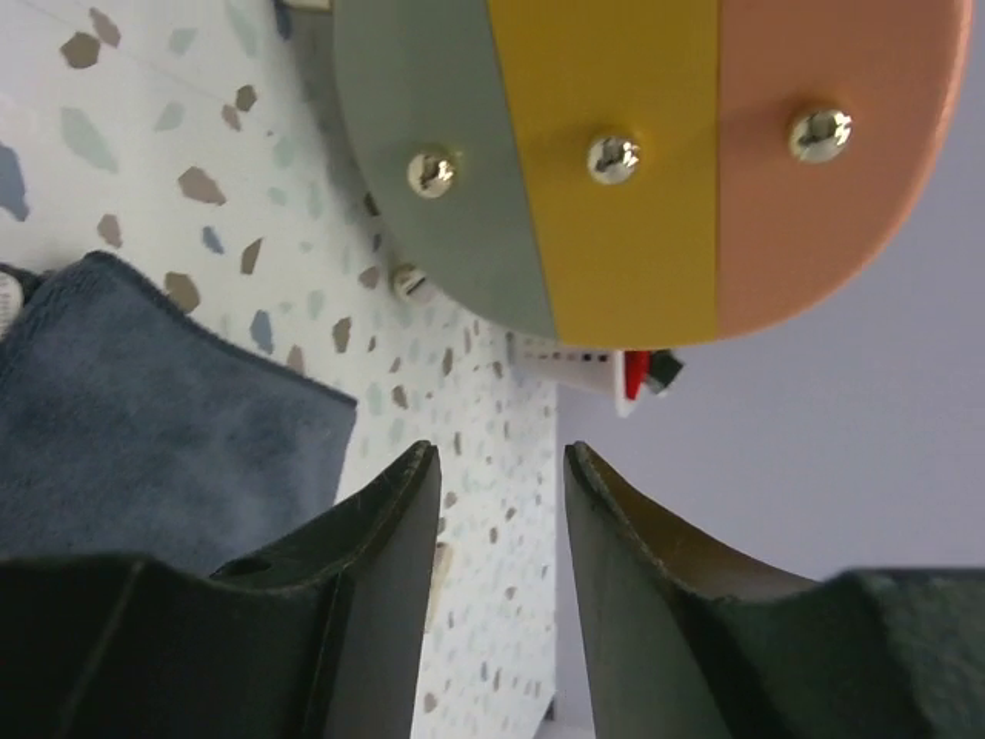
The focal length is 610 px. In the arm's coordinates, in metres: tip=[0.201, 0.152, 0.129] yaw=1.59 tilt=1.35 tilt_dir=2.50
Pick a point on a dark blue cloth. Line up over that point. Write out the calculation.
Dark blue cloth: at (156, 439)
Spot straight below the gripper: (155, 435)
Error right in the picture ≈ 0.001 m
Error up in the picture ≈ -0.001 m
Picture right, in the arm's axes = (cos(yaw), sin(yaw)) = (cos(1.59), sin(1.59)) = (-0.019, 1.000)
Picture up, in the arm's axes = (-sin(yaw), cos(yaw)) = (-1.000, -0.019)
Move = error right × picture right + error up × picture up = 0.001 × (-0.019, 1.000) + (-0.001) × (-1.000, -0.019) = (0.001, 0.001) m
New position = tip + move = (0.201, 0.152) + (0.001, 0.001) = (0.202, 0.153) m
Distance to move = √(0.001² + 0.001²) = 0.001 m
Already lined up (within 0.02 m)? 0.001 < 0.02, so yes
